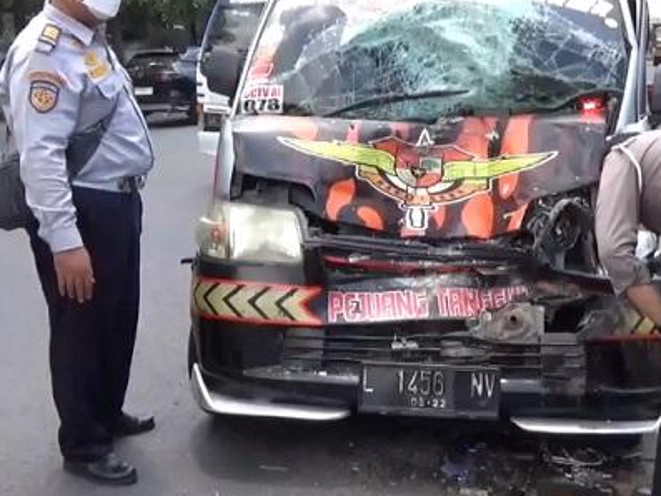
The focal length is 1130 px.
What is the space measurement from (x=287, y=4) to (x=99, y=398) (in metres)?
2.05

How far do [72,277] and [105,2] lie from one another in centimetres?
95

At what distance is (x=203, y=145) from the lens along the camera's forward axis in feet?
35.7

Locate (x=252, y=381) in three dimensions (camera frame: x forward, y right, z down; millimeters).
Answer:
(4089, -279, 481)

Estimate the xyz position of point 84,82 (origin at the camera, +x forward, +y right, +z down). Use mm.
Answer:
(3846, -825, -557)

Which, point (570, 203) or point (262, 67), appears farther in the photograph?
point (262, 67)

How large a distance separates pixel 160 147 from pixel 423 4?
11726mm

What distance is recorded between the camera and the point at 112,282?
407cm

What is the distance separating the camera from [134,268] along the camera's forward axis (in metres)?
4.17

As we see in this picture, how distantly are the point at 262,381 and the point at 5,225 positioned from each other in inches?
41.0

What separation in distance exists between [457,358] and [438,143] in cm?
85

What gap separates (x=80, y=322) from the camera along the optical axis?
4036 millimetres

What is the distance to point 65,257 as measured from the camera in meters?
3.76

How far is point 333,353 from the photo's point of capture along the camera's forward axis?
4.01 m

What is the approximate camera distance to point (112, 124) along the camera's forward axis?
3.99 meters

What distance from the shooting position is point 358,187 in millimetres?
4116

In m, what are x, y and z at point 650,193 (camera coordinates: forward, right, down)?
(3.30, 0.95, -0.16)

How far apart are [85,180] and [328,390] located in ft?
3.63

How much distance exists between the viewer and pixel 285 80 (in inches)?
191
